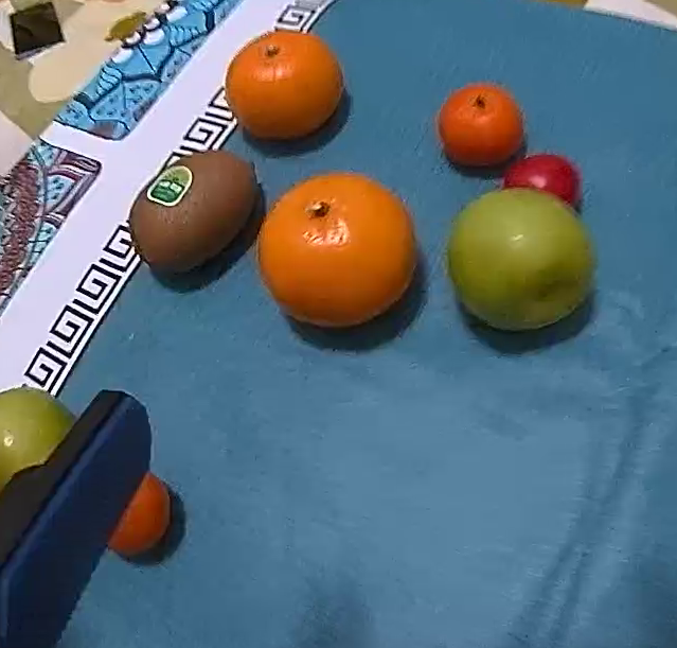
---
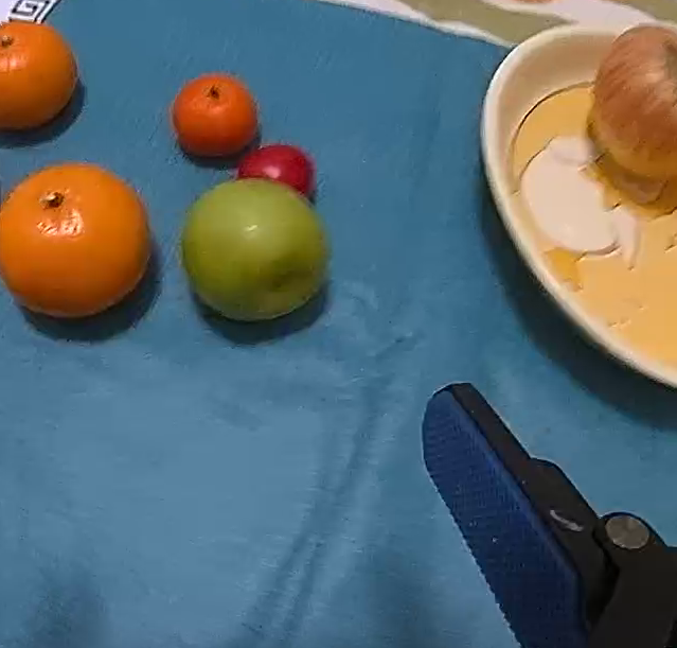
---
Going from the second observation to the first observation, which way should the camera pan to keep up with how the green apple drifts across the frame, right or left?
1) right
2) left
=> 1
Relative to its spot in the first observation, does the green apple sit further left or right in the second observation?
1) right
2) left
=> 2
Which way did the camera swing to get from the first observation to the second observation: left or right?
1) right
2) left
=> 1
